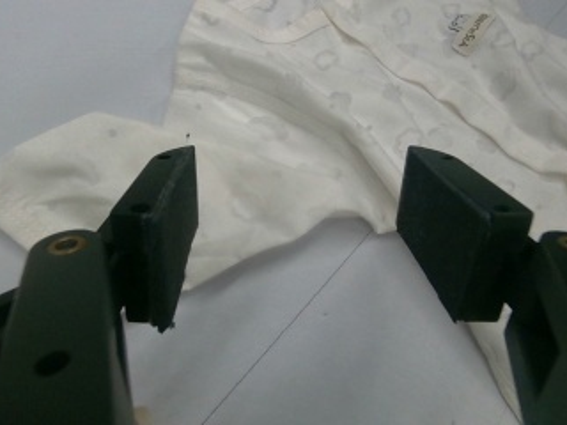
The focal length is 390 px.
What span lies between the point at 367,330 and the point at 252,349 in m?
0.05

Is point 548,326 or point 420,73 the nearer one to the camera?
point 548,326

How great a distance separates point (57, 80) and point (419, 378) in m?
0.21

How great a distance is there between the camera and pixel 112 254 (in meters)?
0.08

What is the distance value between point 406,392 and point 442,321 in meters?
0.04

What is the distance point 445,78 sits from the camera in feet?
0.79

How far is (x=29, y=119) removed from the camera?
170mm

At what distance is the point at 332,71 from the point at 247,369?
164mm

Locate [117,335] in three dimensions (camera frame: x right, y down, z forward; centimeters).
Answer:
(-2.7, 2.0, 6.1)

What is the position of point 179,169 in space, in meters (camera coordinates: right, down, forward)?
(-0.026, -0.011, 0.096)

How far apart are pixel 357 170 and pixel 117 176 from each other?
11.5cm

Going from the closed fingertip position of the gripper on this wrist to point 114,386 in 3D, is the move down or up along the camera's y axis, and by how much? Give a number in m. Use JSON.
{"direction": "down", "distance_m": 0.027}

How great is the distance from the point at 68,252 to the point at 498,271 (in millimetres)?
89

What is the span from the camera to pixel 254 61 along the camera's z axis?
0.21 m

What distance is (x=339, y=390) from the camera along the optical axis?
6.10 inches

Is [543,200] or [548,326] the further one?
[543,200]

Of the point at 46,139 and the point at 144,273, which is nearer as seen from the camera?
the point at 144,273

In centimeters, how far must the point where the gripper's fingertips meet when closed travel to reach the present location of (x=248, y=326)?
7.3

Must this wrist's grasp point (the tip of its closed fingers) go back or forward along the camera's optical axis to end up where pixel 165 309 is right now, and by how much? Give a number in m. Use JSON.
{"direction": "back", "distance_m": 0.024}

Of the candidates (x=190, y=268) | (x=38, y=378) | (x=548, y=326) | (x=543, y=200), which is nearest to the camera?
(x=38, y=378)

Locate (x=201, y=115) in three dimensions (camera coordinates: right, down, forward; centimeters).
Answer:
(-4.1, -4.8, 19.1)

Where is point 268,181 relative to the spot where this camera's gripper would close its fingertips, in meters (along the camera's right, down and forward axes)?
(-0.009, -0.010, 0.077)

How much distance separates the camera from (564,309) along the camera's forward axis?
6.5 cm

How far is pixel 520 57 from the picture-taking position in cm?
26.1

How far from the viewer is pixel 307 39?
8.90 inches

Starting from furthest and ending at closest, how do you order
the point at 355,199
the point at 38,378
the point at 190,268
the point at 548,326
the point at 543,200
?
the point at 543,200 → the point at 355,199 → the point at 190,268 → the point at 548,326 → the point at 38,378

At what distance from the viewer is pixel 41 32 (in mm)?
189
